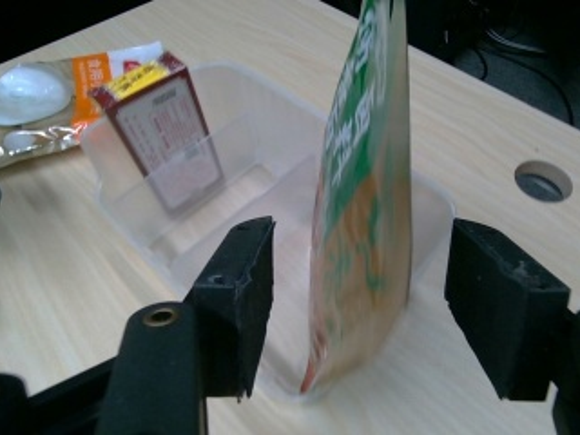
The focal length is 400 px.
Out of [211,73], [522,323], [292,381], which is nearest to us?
[522,323]

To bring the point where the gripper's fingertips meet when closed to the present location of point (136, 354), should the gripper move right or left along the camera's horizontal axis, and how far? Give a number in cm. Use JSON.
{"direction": "left", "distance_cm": 4.0}

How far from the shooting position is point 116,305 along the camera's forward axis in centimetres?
30.5

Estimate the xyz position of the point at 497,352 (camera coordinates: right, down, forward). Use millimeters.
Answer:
(41, 27, 74)

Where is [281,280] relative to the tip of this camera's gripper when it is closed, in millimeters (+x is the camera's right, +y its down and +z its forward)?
(-24, 41, 193)

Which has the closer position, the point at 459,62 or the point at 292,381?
the point at 292,381

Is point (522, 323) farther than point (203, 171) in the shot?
No

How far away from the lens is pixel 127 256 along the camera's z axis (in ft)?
1.082

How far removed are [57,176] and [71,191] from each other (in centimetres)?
2.7

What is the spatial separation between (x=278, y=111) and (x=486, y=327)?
10.01 inches

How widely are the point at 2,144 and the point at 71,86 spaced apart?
9.4cm

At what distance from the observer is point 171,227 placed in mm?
340

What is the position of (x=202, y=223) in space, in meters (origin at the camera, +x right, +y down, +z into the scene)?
(-0.074, 0.005, 0.343)

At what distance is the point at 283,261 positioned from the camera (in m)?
0.313

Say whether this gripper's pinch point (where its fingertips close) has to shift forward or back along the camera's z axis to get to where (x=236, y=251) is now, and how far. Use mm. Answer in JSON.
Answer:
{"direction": "back", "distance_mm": 27}

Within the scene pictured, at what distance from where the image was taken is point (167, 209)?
1.067ft

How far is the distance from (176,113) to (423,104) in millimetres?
259

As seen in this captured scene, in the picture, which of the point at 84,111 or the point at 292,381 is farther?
the point at 84,111

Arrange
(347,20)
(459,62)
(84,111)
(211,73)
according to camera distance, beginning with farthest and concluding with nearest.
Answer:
(459,62) > (347,20) > (84,111) > (211,73)

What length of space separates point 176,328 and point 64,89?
0.457 meters

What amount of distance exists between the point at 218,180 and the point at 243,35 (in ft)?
0.843

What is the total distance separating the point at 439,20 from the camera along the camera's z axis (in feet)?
4.473

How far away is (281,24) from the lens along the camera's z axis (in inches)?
20.40

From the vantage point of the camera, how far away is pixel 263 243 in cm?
8.8

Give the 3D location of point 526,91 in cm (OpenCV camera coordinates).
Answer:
(91.1, -48.6, 144.0)

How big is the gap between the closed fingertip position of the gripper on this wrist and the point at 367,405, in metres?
0.182

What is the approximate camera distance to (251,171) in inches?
14.61
